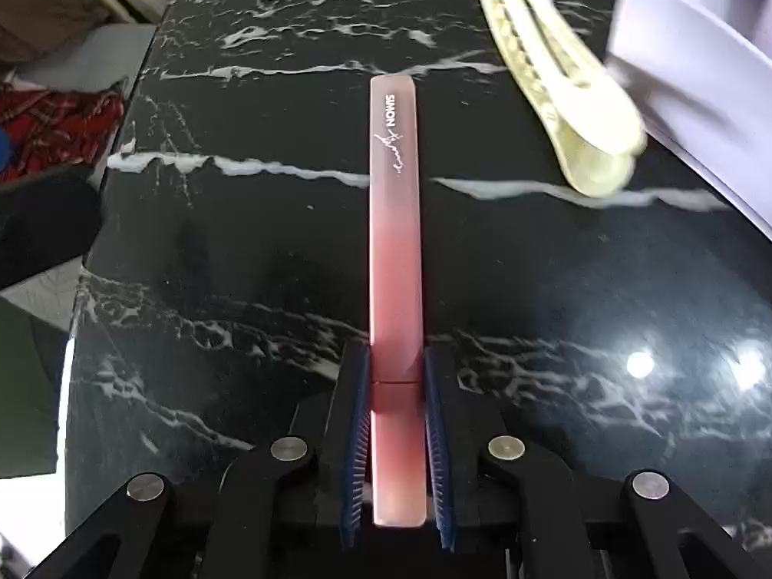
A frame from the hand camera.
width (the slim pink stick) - 14 mm
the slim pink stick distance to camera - 125 mm
